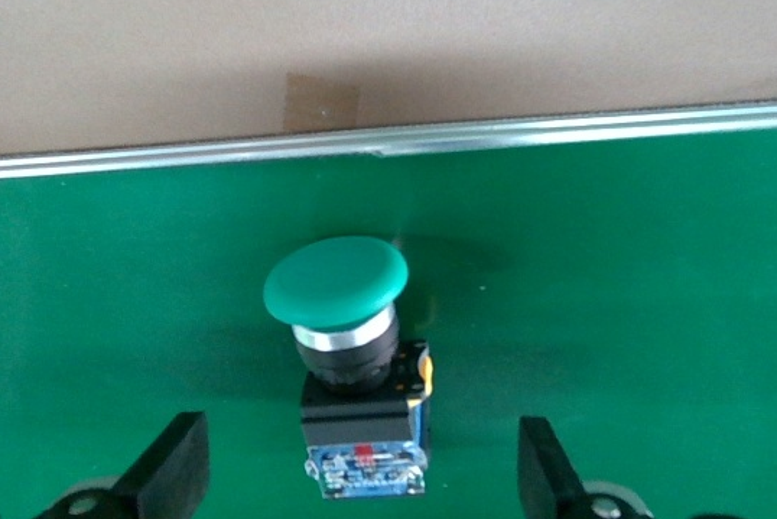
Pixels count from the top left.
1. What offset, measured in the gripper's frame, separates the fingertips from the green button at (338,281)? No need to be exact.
Left by 7 mm, then up by 48 mm, then back by 11 mm.
